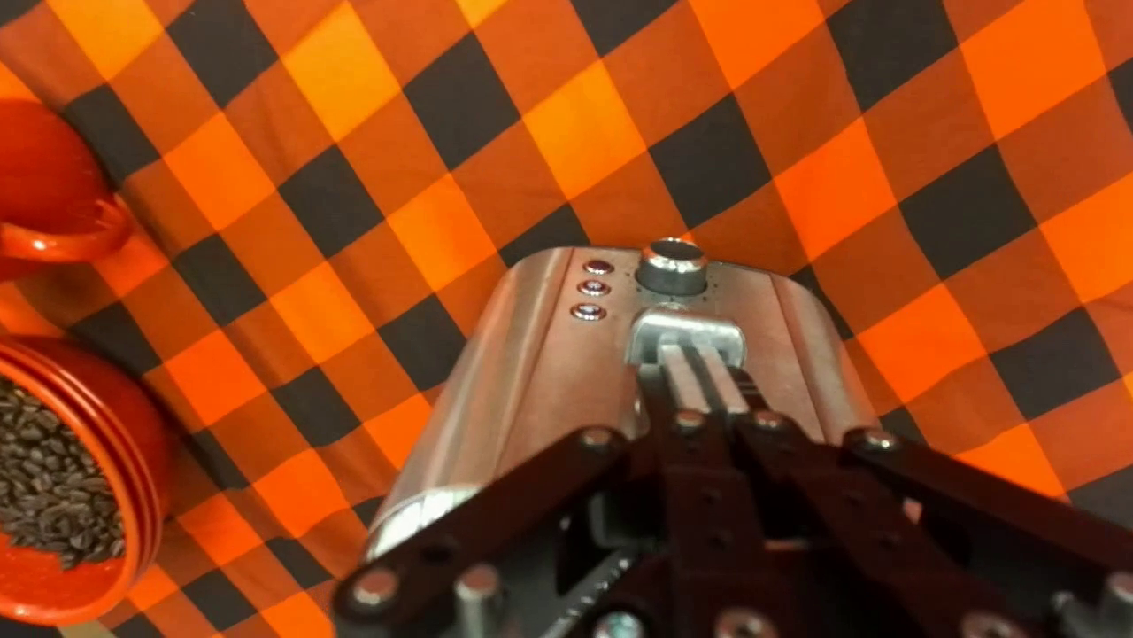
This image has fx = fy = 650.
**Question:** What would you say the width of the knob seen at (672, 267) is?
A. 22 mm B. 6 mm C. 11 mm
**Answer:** A

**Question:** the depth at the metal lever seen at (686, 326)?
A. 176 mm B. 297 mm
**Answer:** A

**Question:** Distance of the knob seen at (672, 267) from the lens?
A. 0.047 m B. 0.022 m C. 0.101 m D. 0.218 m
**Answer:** D

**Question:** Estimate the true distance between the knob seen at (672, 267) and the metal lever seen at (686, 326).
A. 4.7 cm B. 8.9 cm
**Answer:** A

